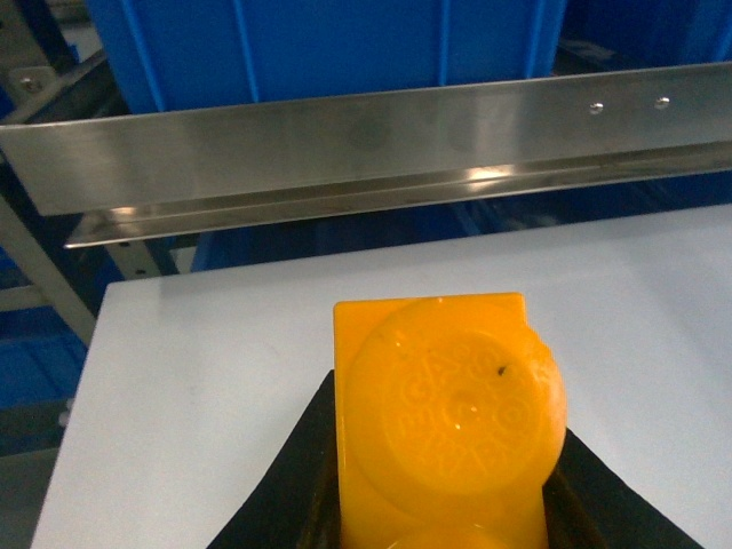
Give me the depth of the yellow brick at (446, 418). [millimeters] Write numbers in words.
Answer: sixty-four millimetres
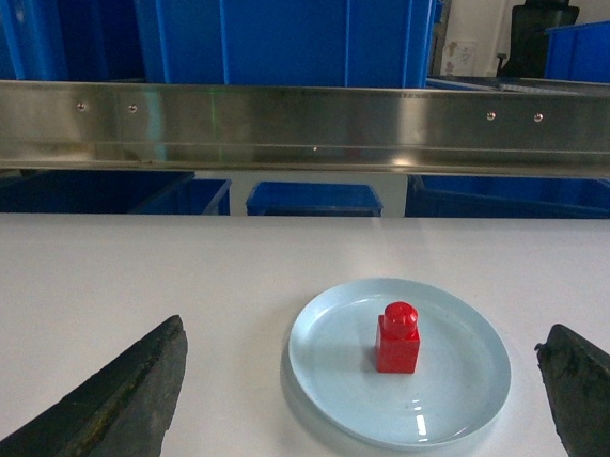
Give me the depth of the spot at pixel (64, 30). [millimeters] Write numbers in words.
Answer: four hundred ninety-three millimetres
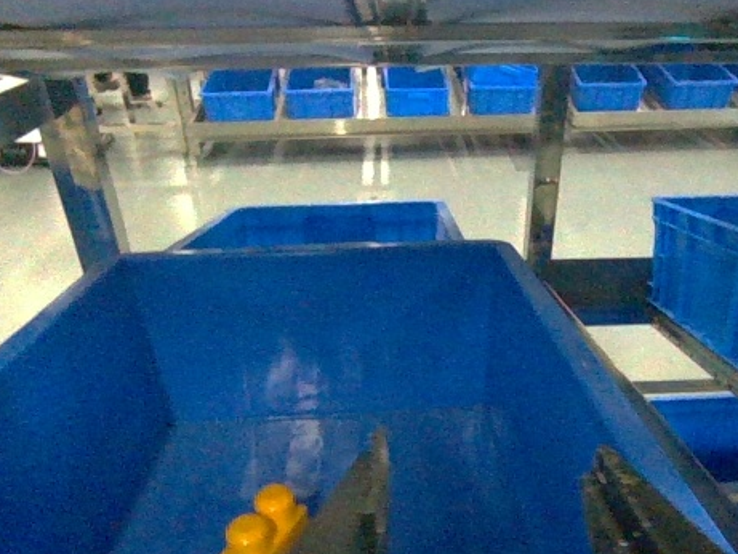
Give me the depth of the deep blue bin at (143, 415). [millimeters] Write numbers in words.
Answer: five hundred sixty-eight millimetres
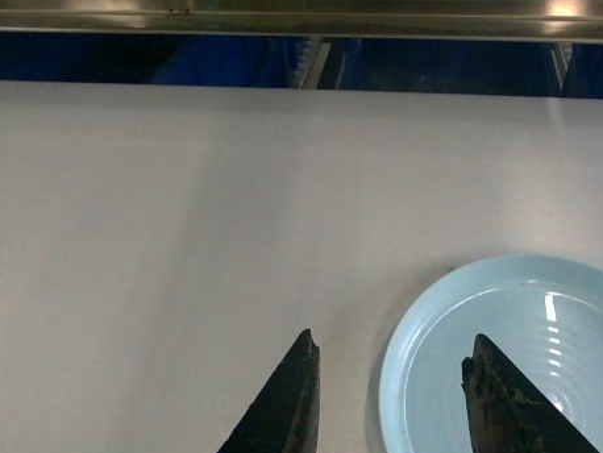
Give me the depth of the spot at pixel (470, 370). [millimeters] Write numbers in words.
Answer: ninety-five millimetres
